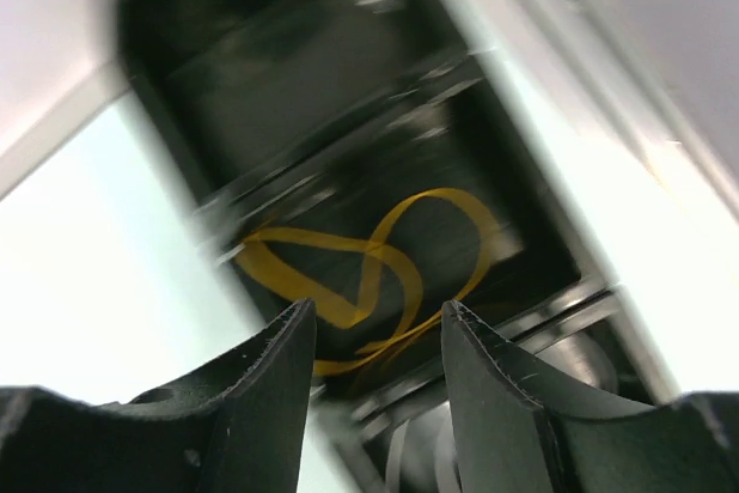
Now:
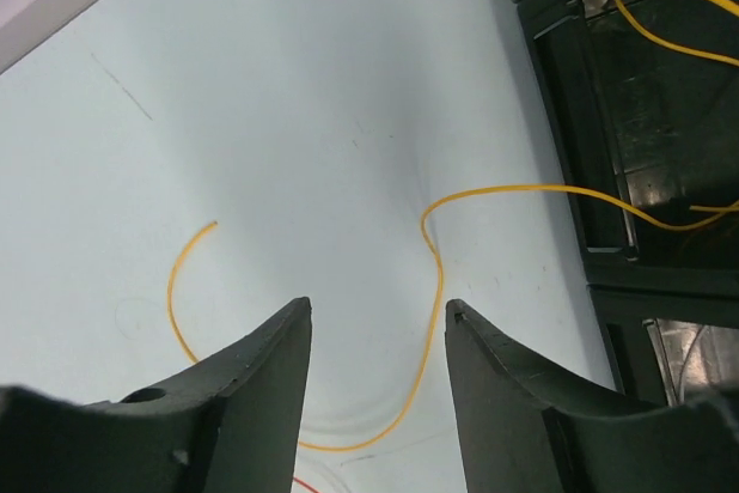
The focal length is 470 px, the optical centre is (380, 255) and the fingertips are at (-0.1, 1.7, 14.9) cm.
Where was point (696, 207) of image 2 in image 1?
[360, 351]
